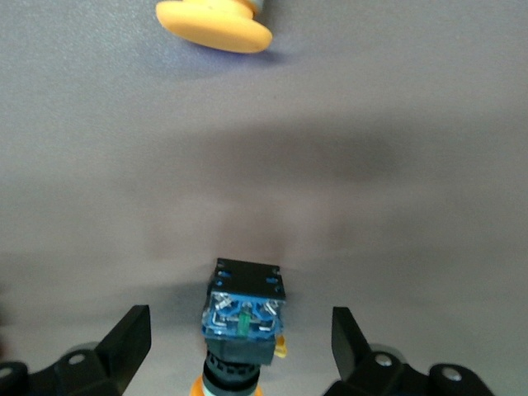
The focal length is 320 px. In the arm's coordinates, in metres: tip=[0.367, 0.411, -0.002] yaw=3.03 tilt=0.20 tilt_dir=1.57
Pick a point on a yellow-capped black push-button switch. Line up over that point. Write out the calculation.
Yellow-capped black push-button switch: at (242, 330)
Going straight down, the gripper lands at: (245, 315)
Error right in the image ≈ 0.000 m
Error up in the image ≈ 0.010 m, ignoring height (the point only appears below the landing spot because of the viewpoint)
Image right, in the arm's axes = (cos(yaw), sin(yaw)) = (cos(3.03), sin(3.03)) = (-0.994, 0.111)
Image up, in the arm's axes = (-sin(yaw), cos(yaw)) = (-0.111, -0.994)
Move = error right × image right + error up × image up = 0.000 × (-0.994, 0.111) + 0.010 × (-0.111, -0.994) = (-0.001, -0.010) m
New position = tip + move = (0.367, 0.411) + (-0.001, -0.010) = (0.366, 0.401) m
Length of the move = √((-0.001)² + (-0.010)²) = 0.010 m
Lined up already (within 0.02 m)? 0.010 < 0.02, so yes
